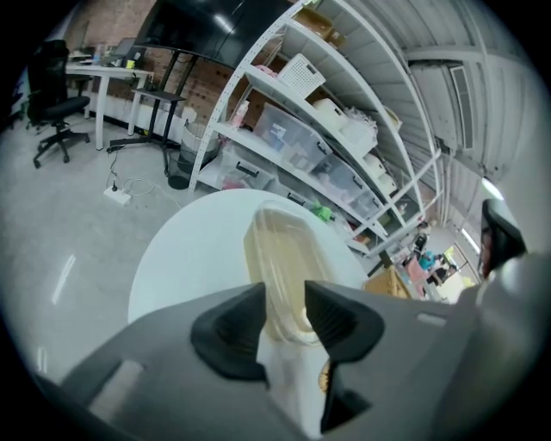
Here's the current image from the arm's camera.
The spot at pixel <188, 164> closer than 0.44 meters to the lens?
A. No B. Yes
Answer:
A.
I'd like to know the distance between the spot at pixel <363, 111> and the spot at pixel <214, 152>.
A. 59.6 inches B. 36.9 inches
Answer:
A.
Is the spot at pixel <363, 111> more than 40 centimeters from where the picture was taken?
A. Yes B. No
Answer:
A.
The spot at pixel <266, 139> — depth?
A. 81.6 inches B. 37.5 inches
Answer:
B.
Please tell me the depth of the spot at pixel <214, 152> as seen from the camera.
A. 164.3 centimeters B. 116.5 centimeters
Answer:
B.
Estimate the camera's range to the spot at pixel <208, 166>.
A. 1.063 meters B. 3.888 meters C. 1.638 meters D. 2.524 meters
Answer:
A.
